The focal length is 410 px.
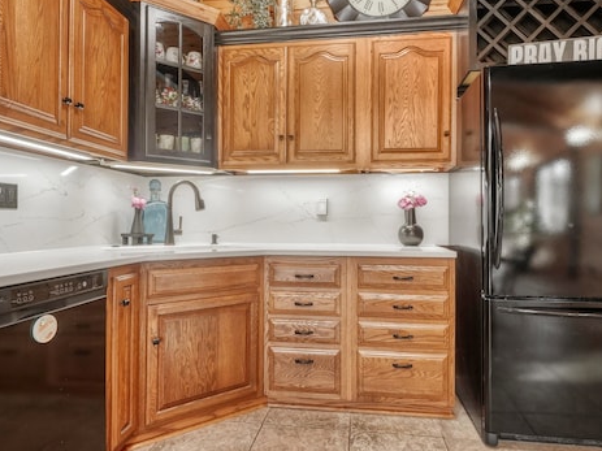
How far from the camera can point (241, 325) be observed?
7.19 feet

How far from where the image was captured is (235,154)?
2.56m

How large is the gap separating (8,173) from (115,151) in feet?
1.59

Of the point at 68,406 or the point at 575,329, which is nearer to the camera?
the point at 68,406

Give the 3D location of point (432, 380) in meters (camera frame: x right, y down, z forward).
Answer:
(0.68, 0.80, 2.14)

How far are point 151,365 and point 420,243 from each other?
5.60 feet

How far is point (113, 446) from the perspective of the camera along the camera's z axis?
5.69ft

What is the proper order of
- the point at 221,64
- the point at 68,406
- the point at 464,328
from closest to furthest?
the point at 68,406 → the point at 464,328 → the point at 221,64

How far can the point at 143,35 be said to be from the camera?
2282mm

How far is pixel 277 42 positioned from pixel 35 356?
6.86 feet

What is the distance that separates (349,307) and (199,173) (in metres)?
1.39

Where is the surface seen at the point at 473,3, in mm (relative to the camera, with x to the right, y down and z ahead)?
(926, -1192, 2162)

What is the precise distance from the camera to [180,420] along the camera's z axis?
2.03 m

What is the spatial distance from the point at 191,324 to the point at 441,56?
6.69 feet

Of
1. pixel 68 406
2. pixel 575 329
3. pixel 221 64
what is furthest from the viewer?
pixel 221 64

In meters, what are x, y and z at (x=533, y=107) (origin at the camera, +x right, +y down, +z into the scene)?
(1.03, -0.52, 1.79)

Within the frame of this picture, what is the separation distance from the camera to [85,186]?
2.36 meters

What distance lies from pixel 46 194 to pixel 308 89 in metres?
1.55

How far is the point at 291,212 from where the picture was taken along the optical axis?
2.84 metres

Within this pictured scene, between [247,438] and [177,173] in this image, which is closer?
[247,438]

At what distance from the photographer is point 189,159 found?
2.47 m

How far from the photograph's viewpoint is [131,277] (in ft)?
5.98
